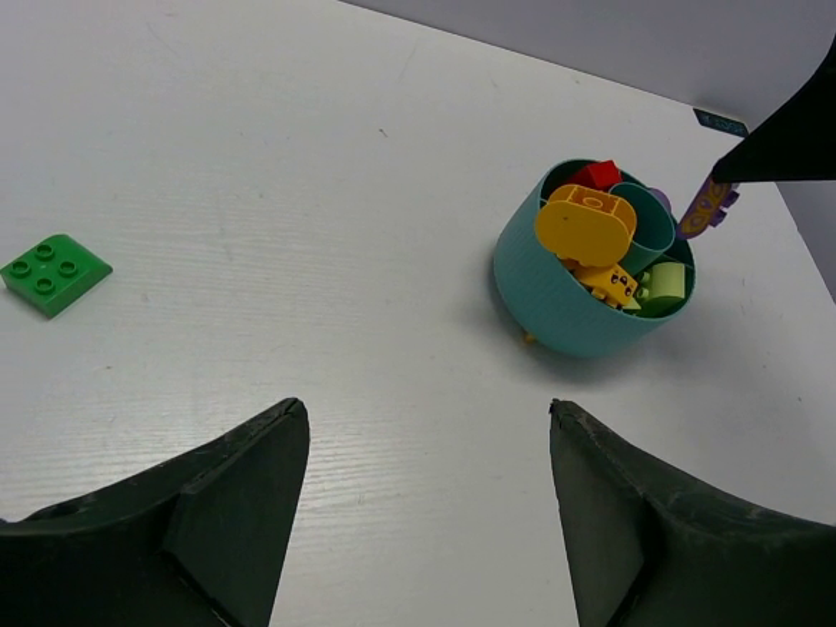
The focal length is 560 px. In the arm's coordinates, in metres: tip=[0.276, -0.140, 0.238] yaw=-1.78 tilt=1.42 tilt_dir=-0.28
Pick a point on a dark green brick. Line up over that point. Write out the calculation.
Dark green brick: pixel (59, 271)
Where the gripper would land: (274, 551)
Offset right in the picture ≈ -0.150 m
Offset up in the picture ≈ 0.140 m
Picture right, in the arm's axes = (cos(yaw), sin(yaw)) = (cos(-1.78), sin(-1.78)) = (-0.208, -0.978)
Picture up, in the arm's axes = (-sin(yaw), cos(yaw)) = (0.978, -0.208)
Move = offset right × picture right + offset up × picture up = -0.150 × (-0.208, -0.978) + 0.140 × (0.978, -0.208) = (0.168, 0.118) m
Goal = tip + move = (0.276, -0.140) + (0.168, 0.118) = (0.444, -0.022) m
Length of the move = √(0.168² + 0.118²) = 0.205 m
Lined up already (within 0.02 m)? 0.205 ≥ 0.02, so no
